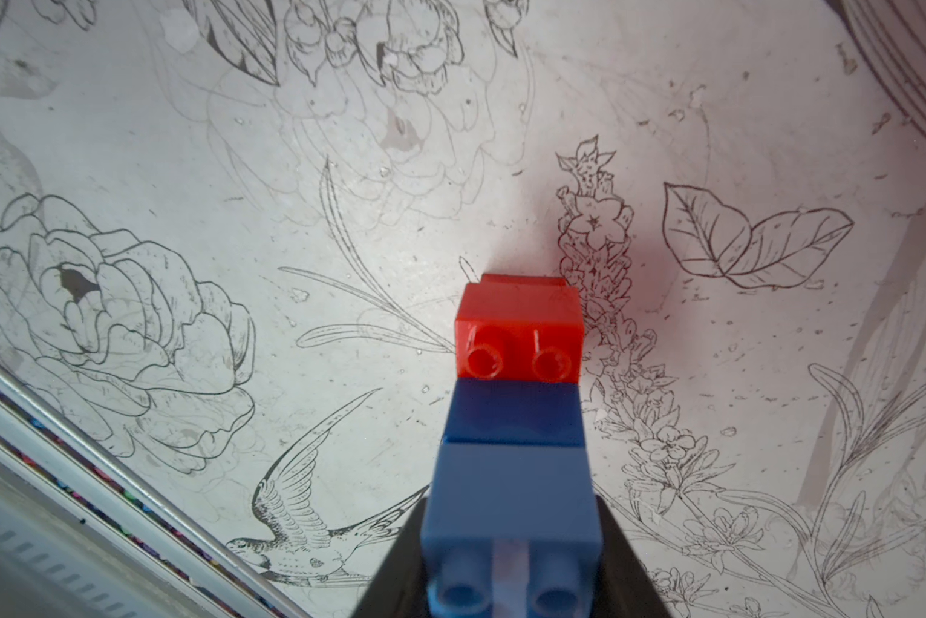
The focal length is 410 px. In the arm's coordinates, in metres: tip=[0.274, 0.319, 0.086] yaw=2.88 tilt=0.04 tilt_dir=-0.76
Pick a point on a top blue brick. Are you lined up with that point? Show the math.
Top blue brick: at (512, 497)
Going straight down, the gripper lands at: (512, 522)
Offset right in the picture ≈ 0.001 m
Offset up in the picture ≈ 0.020 m
Picture right, in the arm's axes = (cos(yaw), sin(yaw)) = (cos(2.88), sin(2.88)) = (-0.966, 0.259)
Picture up, in the arm's axes = (-sin(yaw), cos(yaw)) = (-0.259, -0.966)
Move = offset right × picture right + offset up × picture up = 0.001 × (-0.966, 0.259) + 0.020 × (-0.259, -0.966) = (-0.006, -0.019) m
New position = tip + move = (0.274, 0.319) + (-0.006, -0.019) = (0.268, 0.300) m
Distance to move = √((-0.006)² + (-0.019)²) = 0.01992 m
Lined up (within 0.02 m)? 0.01992 < 0.02, so yes
